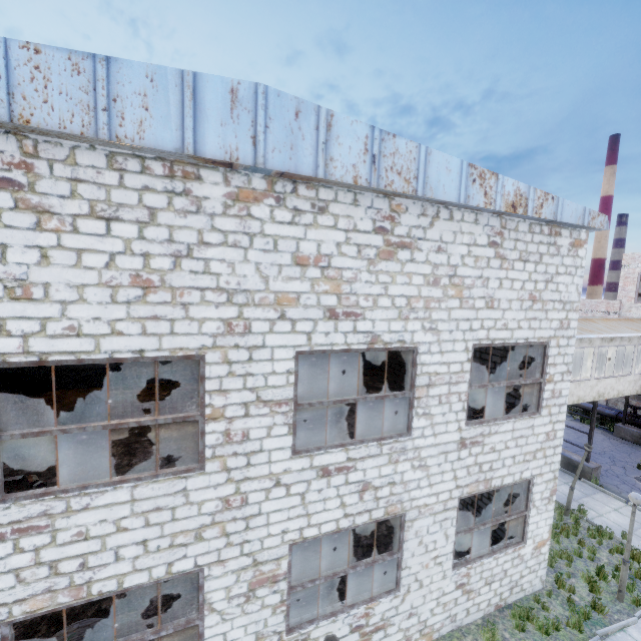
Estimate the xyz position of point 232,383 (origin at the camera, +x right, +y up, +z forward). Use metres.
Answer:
(-1.56, -1.12, 5.71)

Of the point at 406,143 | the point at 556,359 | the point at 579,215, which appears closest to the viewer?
the point at 406,143

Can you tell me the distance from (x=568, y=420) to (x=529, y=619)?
19.6 meters

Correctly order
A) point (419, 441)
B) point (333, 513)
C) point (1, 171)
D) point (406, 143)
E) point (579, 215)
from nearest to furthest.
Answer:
point (1, 171) < point (406, 143) < point (333, 513) < point (419, 441) < point (579, 215)

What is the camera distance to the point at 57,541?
4969 millimetres

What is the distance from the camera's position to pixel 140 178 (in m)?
4.84

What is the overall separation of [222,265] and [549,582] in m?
13.9

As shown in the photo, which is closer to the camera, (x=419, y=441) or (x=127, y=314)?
(x=127, y=314)

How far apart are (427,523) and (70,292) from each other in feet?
29.1

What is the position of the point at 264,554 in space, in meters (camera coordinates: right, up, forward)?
(-1.10, -4.62, 6.33)

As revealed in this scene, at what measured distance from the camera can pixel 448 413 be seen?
774cm

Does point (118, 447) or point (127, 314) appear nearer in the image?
point (127, 314)

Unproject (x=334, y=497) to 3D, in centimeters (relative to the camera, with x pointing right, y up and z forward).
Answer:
(29, -374, 679)

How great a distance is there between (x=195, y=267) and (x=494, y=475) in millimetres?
9044

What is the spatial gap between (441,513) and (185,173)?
930 centimetres

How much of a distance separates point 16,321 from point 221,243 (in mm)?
3034

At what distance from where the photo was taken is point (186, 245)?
17.0 ft

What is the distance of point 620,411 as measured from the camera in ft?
74.8

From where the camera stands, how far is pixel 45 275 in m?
4.54

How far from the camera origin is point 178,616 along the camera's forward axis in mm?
8375

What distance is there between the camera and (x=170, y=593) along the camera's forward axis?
9.00 m

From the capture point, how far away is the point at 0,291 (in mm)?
4379
